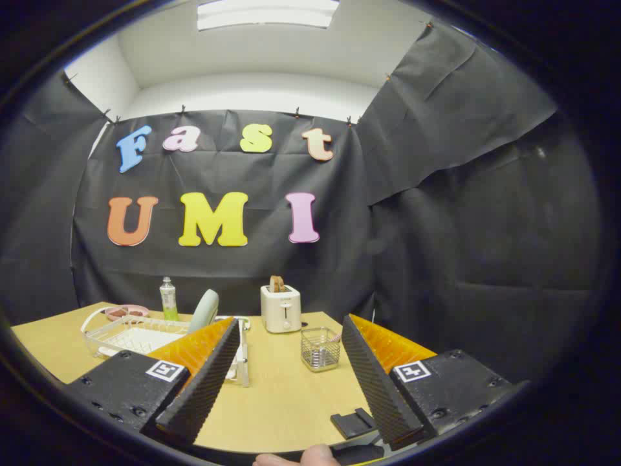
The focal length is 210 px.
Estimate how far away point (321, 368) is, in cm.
38.0
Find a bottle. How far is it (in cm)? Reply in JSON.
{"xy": [169, 299], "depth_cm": 64.5}
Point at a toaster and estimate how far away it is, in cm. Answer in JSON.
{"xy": [279, 309], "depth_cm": 65.5}
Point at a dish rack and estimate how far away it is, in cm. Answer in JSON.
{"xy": [134, 335], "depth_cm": 42.8}
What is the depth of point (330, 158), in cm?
116.8
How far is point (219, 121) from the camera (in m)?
1.044
